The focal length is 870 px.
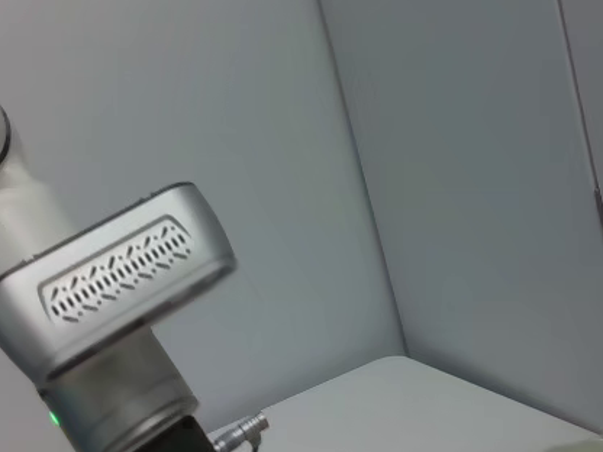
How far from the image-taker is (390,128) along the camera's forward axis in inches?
34.21

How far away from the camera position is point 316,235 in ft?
3.15

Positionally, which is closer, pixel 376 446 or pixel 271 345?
pixel 376 446

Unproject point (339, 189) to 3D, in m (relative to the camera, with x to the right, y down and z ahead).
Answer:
(0.042, -0.041, 0.965)

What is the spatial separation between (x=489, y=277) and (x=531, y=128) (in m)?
0.18

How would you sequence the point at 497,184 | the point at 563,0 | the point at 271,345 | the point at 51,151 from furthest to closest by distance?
the point at 271,345
the point at 51,151
the point at 497,184
the point at 563,0

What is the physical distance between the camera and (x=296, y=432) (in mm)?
869

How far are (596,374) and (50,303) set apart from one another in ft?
1.48

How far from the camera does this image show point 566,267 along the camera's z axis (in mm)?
677

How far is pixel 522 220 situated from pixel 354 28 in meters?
0.28

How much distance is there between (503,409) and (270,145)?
356 mm

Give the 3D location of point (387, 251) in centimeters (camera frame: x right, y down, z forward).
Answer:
(9.6, 2.8, 97.1)

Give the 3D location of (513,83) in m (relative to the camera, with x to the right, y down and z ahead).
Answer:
(0.162, -0.109, 0.659)

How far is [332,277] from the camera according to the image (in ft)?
3.20

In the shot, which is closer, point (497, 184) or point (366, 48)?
point (497, 184)

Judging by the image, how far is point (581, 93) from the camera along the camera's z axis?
1.947 ft

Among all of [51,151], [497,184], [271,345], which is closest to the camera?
[497,184]

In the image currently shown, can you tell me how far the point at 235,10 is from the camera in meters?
0.89

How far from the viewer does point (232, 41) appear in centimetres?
89.7

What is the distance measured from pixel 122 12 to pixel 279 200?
24.9cm

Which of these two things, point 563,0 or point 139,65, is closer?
point 563,0

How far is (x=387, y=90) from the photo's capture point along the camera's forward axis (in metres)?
0.85

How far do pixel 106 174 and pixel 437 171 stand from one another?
12.59 inches
